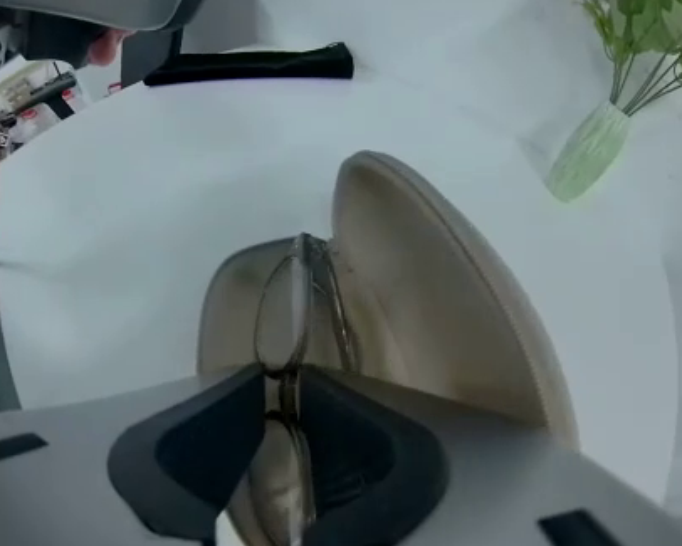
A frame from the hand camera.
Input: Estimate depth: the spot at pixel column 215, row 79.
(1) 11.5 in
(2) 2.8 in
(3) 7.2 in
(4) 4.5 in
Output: (1)
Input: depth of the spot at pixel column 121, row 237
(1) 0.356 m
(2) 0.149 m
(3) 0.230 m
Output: (2)
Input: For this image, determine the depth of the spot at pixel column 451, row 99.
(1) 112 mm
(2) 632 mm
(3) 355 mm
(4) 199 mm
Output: (3)
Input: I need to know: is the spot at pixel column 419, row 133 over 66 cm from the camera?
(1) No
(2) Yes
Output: (1)
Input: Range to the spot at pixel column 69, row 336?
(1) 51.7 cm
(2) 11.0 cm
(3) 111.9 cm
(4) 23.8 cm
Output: (2)
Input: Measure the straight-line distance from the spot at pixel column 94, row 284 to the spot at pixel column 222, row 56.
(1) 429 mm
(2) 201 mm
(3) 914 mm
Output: (1)
